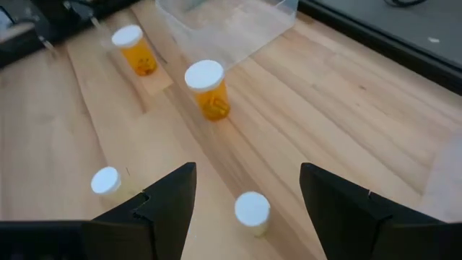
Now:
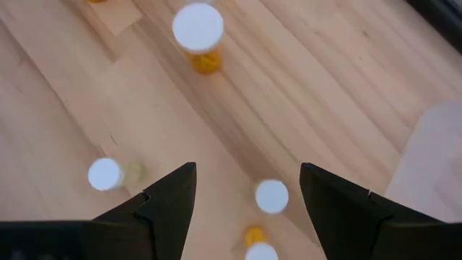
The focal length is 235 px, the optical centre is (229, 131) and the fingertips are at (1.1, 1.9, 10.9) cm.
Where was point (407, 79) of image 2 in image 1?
[411, 121]
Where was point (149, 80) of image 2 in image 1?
[168, 126]
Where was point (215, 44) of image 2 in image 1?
[216, 83]
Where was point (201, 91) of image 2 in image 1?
[209, 133]
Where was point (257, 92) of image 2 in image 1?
[258, 134]
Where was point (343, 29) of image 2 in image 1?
[338, 84]
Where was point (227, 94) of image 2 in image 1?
[231, 136]
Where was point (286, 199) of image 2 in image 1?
[266, 214]
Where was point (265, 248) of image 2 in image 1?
out of view
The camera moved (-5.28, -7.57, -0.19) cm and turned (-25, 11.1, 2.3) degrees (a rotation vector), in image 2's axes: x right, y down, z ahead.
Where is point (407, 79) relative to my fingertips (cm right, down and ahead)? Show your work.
Same point in image 1: (411, 121)
Lens distortion: small
Without the rotation = (411, 121) rotated by (25, -11.1, -2.3) degrees = (361, 11)
Shift in y = 11 - 79 = -68 px
Pixels from centre = 11 - 131 = -120 px
Depth = (focal length · move down - pixels from centre · move ahead) / shift = (235 · (-7.57) - (-120) · (-0.19)) / (-68) = (-1778.95 - 22.8) / (-68) = -1801.75 / (-68) = 26.5 cm
Right of the camera ≈ 20.4 cm
Down from the camera ≈ -6.0 cm
From the fingertips = (right, down, depth) - fingertips = (20.4, -6.0, 26.5) - (1.1, 1.9, 10.9) = (19.3, -7.9, 15.6) cm
If I closed now, would that point be between the fingertips? no
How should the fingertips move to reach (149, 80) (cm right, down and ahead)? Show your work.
Same point in image 1: (168, 126)
Lens distortion: small
Without the rotation = (168, 126) rotated by (25, -11.1, -2.3) degrees = (102, 14)
Shift in y = 14 - 80 = -66 px
Pixels from centre = 14 - 131 = -117 px
Depth = (focal length · move down - pixels from centre · move ahead) / shift = (235 · (-7.57) - (-117) · (-0.19)) / (-66) = (-1778.95 - 22.23) / (-66) = -1801.18 / (-66) = 27.3 cm
Right of the camera = (x - centre x) · depth / focal length = (149 - 229) · 27.3 / 235 = -9.3 cm
Down from the camera = (y - centre y) · depth / focal length = (80 - 131) · 27.3 / 235 = -5.9 cm
From the fingertips = (right, down, depth) - fingertips = (-9.3, -5.9, 27.3) - (1.1, 1.9, 10.9) = (-10.4, -7.8, 16.4) cm
If I closed now, would that point be between the fingertips? no
